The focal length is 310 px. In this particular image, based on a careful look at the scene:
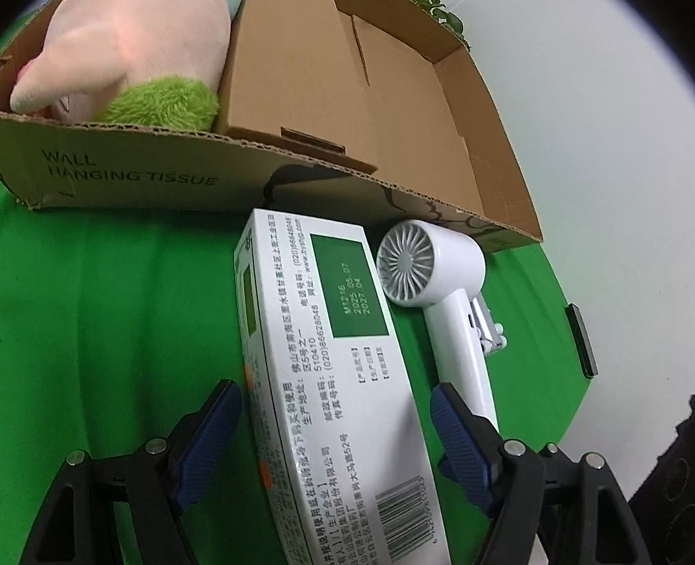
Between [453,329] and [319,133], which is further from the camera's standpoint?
[453,329]

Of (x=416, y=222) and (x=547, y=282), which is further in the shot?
(x=547, y=282)

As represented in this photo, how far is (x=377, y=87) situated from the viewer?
27.1 cm

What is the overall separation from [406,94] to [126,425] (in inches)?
15.19

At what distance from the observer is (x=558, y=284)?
1.867 ft

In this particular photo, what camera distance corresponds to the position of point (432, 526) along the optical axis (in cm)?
9.6

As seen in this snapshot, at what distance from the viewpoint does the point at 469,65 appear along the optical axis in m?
0.352

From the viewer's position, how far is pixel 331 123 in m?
0.128

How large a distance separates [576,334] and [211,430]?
0.664 m

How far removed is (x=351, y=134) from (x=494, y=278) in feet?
0.865

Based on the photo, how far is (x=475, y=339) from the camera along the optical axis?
17.7 centimetres

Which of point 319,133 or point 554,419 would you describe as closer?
point 319,133

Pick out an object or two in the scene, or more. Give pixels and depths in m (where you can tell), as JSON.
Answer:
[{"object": "white-and-green carton", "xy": [329, 385], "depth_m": 0.106}, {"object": "white stand", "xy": [488, 328], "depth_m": 0.215}, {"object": "cardboard box", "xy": [136, 172], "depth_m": 0.093}, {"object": "white hair dryer", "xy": [439, 281], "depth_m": 0.174}, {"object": "plush toy", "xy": [136, 42]}, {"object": "green table", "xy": [86, 316], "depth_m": 0.091}]

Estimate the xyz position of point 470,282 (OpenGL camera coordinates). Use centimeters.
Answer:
(8.2, 0.1, -19.1)

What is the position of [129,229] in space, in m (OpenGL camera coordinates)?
(-0.104, 0.027, -0.118)

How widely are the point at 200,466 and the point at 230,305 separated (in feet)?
0.264

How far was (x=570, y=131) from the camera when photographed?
55.8 cm

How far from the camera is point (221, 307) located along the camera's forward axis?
0.132m
